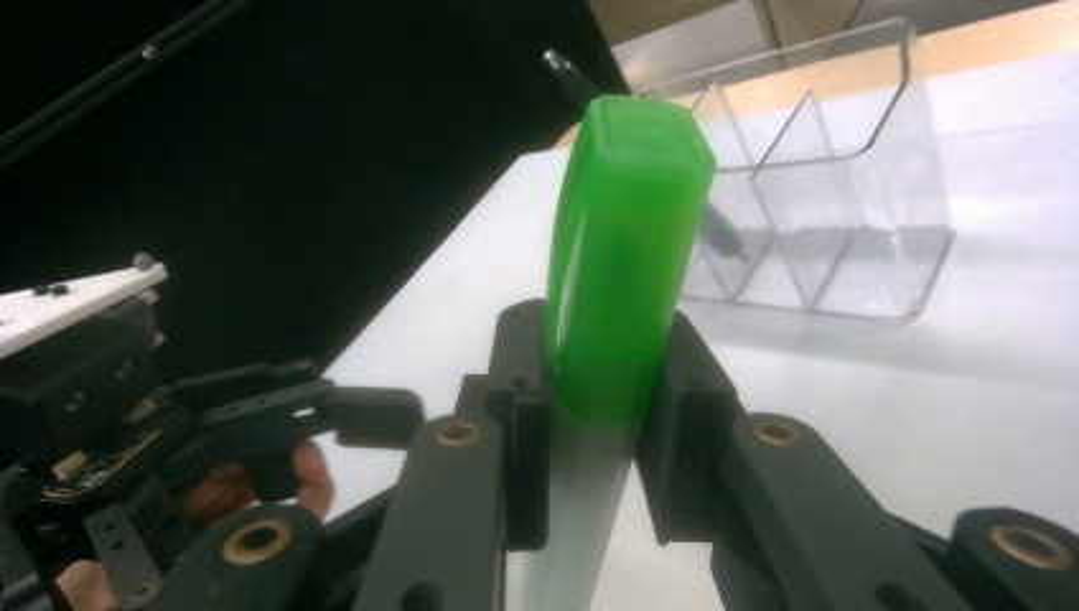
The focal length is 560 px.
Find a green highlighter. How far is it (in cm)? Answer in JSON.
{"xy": [642, 161], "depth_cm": 6.9}
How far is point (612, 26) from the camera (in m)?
1.852
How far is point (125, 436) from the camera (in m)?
0.190
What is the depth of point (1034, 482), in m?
0.167
